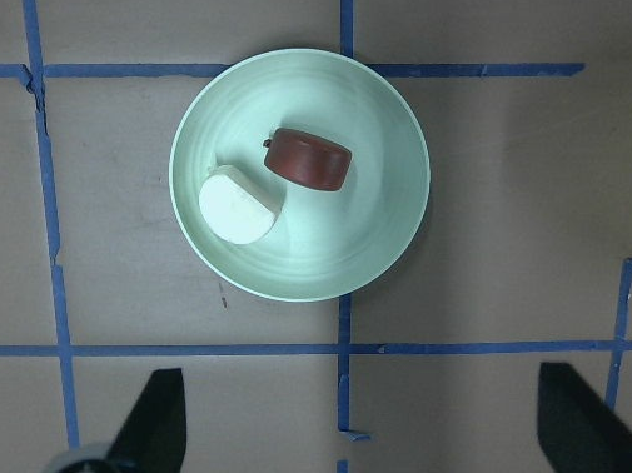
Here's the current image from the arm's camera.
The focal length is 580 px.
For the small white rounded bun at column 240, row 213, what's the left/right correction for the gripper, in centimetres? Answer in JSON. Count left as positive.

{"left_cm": 6.7}

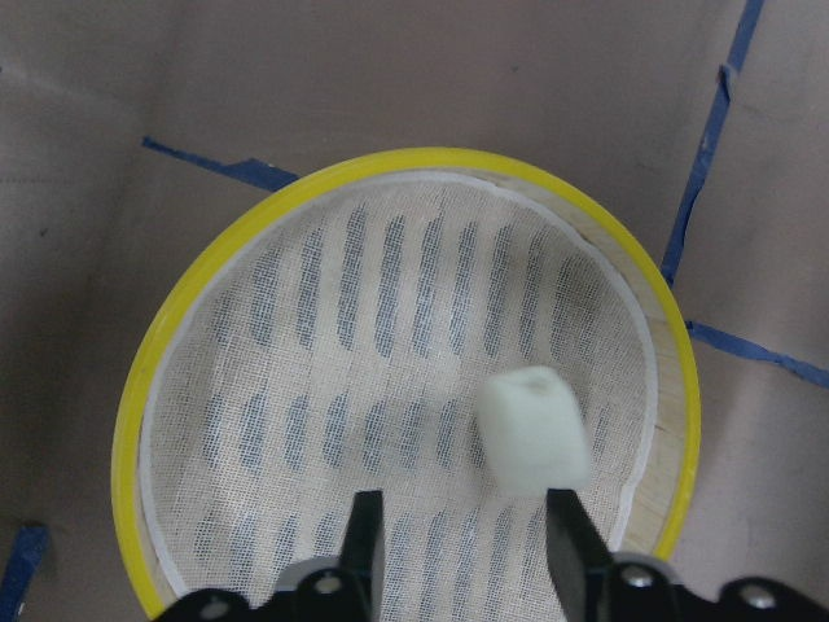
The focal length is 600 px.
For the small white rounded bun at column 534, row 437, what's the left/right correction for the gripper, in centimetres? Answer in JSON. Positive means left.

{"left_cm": -2.7}

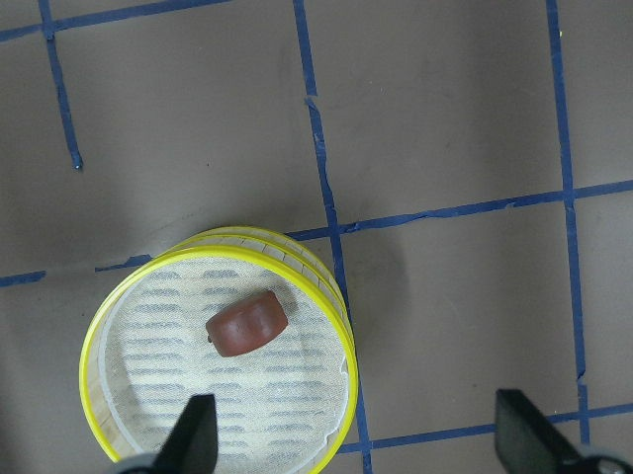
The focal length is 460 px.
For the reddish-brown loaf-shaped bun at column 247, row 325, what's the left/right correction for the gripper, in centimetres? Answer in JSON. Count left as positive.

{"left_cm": 6.9}

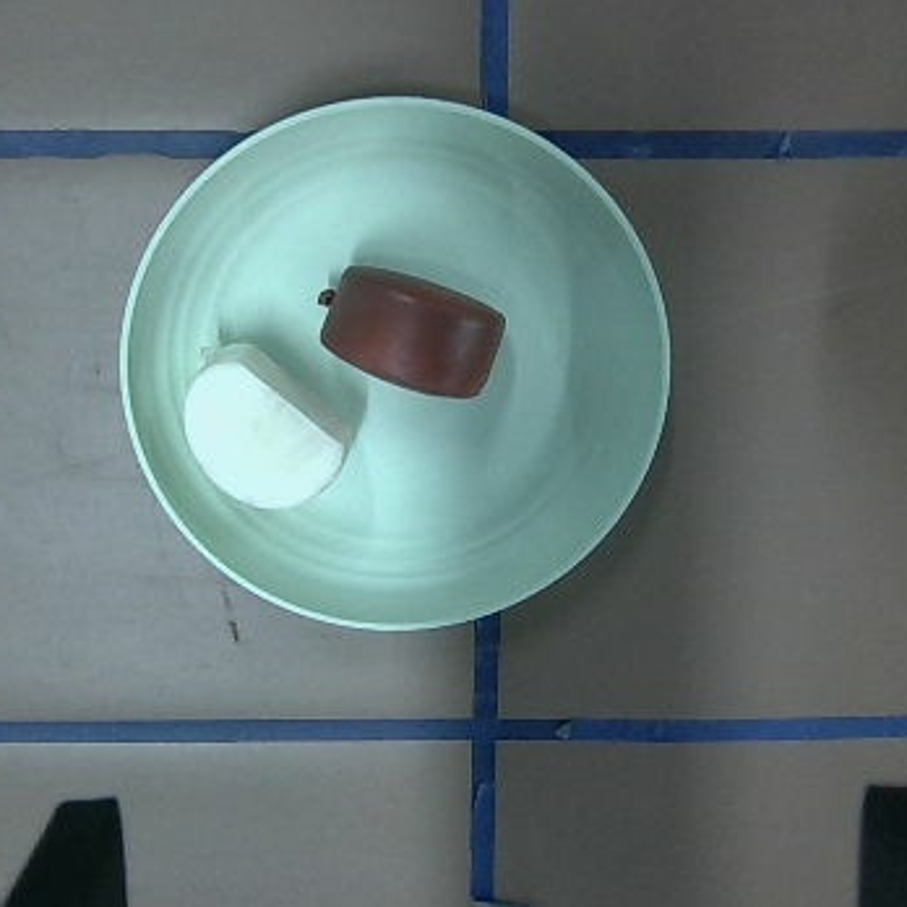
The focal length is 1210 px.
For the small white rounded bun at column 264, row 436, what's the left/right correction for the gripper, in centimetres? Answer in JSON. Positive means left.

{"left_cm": 5.8}

